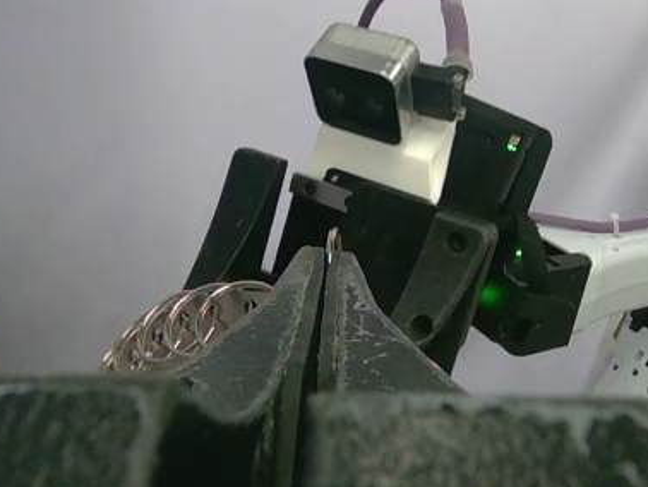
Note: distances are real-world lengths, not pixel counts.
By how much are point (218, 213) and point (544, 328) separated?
0.640 feet

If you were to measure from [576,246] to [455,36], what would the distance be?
7.49 inches

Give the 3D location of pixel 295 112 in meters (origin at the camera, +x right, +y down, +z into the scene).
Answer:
(-0.031, -0.144, 0.730)

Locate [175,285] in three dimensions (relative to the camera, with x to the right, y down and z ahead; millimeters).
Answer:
(-169, 47, 783)

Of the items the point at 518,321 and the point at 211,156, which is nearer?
the point at 518,321

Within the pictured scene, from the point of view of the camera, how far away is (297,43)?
70.5cm

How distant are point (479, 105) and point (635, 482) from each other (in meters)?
0.304

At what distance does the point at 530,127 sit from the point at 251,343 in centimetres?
26.7

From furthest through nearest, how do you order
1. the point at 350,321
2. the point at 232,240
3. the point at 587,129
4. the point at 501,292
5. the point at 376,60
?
1. the point at 587,129
2. the point at 501,292
3. the point at 232,240
4. the point at 376,60
5. the point at 350,321

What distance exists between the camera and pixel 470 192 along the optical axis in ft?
1.099

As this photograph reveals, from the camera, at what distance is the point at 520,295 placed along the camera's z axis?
35.7 centimetres

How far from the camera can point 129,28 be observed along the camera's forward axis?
672 millimetres

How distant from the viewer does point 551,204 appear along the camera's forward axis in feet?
2.765

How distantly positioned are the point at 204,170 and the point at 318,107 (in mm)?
471

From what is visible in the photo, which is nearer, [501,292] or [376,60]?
[376,60]

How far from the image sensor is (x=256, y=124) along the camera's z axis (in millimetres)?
728

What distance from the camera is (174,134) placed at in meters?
0.718

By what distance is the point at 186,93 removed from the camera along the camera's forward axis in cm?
70.4

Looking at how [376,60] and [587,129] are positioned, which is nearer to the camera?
[376,60]

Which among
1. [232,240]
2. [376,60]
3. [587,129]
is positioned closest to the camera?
[376,60]

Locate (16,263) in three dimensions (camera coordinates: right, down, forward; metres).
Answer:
(-0.330, 0.020, 0.740)

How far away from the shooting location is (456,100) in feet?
0.869

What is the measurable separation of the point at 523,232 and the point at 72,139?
0.519 m
